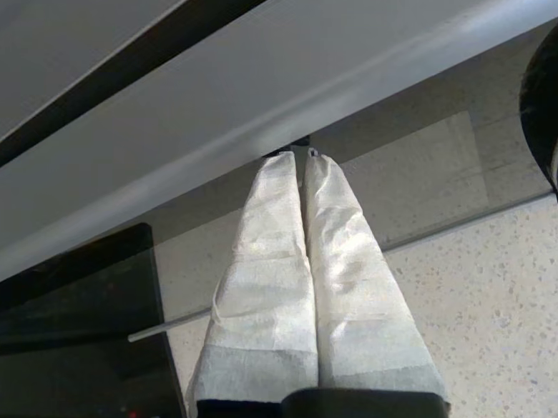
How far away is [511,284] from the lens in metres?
0.323

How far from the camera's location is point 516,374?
0.316m

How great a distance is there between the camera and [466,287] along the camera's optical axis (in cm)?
33.5

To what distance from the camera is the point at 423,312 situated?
13.60 inches

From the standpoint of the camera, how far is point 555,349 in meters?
0.309

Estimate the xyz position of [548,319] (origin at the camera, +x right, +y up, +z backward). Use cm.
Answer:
(17.6, -7.2, -31.2)

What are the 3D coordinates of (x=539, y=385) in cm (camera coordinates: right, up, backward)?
(16.8, -11.4, -31.0)

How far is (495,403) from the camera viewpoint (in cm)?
31.9

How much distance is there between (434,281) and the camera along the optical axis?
344 mm

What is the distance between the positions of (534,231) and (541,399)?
108 millimetres

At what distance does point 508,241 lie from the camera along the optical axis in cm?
32.7

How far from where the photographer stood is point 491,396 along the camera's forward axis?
1.052ft

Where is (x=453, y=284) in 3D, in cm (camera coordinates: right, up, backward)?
(12.4, -5.3, -33.9)
